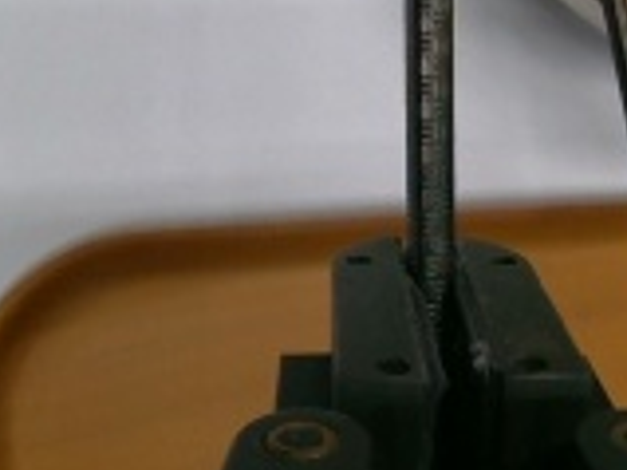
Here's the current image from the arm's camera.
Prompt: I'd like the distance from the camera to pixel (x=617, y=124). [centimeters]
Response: Approximately 20.6 cm

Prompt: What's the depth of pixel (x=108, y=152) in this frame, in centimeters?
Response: Approximately 16.1 cm

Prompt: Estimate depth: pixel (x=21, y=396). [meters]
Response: Approximately 0.145 m

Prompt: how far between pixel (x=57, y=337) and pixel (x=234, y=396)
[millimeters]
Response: Approximately 32 mm

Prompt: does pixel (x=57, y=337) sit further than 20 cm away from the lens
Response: No

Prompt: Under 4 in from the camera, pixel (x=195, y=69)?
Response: No

